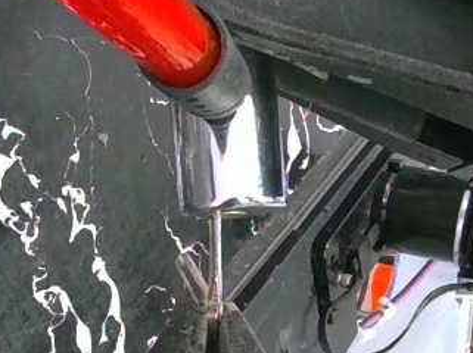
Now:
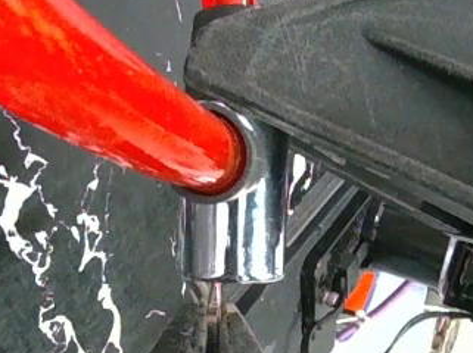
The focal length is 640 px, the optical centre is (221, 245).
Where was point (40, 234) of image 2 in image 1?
[25, 204]
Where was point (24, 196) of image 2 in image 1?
[5, 166]
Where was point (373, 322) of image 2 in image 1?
[397, 307]
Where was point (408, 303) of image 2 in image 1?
[429, 285]
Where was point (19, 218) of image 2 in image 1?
[2, 187]
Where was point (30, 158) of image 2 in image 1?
[7, 129]
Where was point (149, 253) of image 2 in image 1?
[141, 228]
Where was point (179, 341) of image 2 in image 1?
on the gripper
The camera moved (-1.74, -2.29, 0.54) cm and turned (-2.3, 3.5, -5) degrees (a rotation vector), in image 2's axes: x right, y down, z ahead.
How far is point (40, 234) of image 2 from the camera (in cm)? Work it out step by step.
Same point in image 1: (25, 204)
Lens distortion: small
Without the rotation = (25, 204) rotated by (2.3, -3.5, 5) degrees = (-14, 158)
Shift in y = 158 − 234 = -76 px
Pixels from centre = 158 − 245 = -87 px
Depth = (focal length × move down − pixels from centre × move ahead) ÷ shift = (640 × (-2.29) − (-87) × 0.54) ÷ (-76) = (-1465.6 − (-46.98)) ÷ (-76) = -1418.62 ÷ (-76) = 18.7 cm
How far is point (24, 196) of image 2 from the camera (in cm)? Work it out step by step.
Same point in image 1: (5, 166)
Lens distortion: small
Without the rotation = (5, 166) rotated by (2.3, -3.5, 5) degrees = (-32, 117)
Shift in y = 117 − 196 = -79 px
Pixels from centre = 117 − 245 = -128 px
Depth = (focal length × move down − pixels from centre × move ahead) ÷ shift = (640 × (-2.29) − (-128) × 0.54) ÷ (-79) = (-1465.6 − (-69.12)) ÷ (-79) = -1396.48 ÷ (-79) = 17.7 cm
